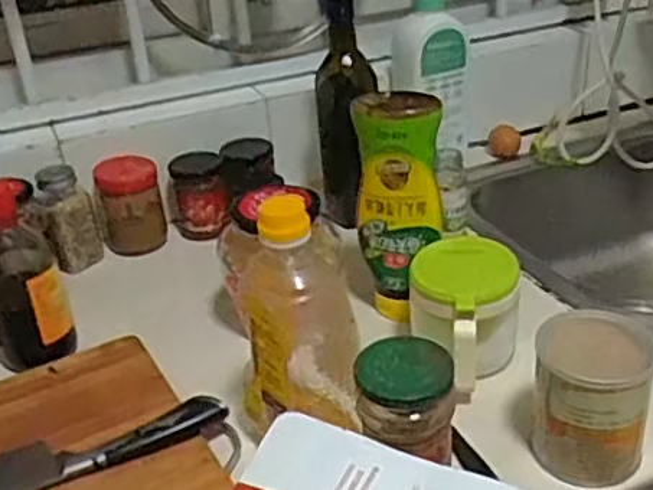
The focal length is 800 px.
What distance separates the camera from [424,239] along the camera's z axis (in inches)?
29.48

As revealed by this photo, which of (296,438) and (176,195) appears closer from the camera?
(296,438)

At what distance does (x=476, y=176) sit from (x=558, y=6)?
35.2 cm

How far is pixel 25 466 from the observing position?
627 mm

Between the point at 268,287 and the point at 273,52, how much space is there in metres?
0.553

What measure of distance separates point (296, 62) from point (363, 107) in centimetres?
36.7

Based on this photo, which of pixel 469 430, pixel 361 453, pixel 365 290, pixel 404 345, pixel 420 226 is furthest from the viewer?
pixel 365 290

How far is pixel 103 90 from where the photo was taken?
0.992 meters

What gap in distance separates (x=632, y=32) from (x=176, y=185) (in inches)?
28.16

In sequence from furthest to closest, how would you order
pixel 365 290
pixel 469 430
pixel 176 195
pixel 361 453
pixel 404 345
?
pixel 176 195
pixel 365 290
pixel 469 430
pixel 404 345
pixel 361 453

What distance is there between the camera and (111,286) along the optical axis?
948 millimetres

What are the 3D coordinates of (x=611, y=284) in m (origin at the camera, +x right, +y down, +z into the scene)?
(0.434, 0.060, 1.205)

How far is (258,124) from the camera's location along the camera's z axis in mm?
1015

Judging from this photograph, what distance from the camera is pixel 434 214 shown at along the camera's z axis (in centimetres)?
74.1

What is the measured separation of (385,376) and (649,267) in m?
0.810

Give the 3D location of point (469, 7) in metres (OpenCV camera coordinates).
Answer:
(0.207, -0.345, 1.159)

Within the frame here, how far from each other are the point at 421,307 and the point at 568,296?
8.11 inches

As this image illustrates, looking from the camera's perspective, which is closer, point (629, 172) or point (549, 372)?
point (549, 372)

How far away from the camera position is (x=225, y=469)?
64.2 centimetres

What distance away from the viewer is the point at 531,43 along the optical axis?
1.143 m

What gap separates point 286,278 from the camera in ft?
1.837

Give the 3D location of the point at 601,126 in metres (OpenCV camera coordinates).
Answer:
(0.427, -0.184, 1.230)
